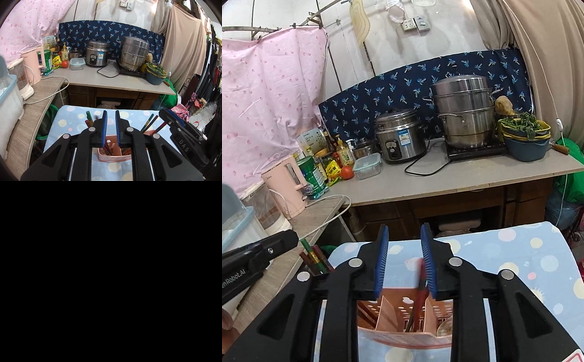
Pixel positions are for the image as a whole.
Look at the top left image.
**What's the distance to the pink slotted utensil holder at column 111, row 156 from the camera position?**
approximately 16.4 cm

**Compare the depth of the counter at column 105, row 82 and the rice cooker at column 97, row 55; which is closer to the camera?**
the counter

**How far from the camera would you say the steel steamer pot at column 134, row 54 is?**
approximately 69.2 cm

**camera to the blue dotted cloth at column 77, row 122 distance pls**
approximately 37.3 cm

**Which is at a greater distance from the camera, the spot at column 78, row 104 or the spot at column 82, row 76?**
the spot at column 78, row 104

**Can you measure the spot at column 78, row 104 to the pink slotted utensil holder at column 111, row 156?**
approximately 77.5 cm

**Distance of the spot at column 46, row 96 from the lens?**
approximately 37.2 cm

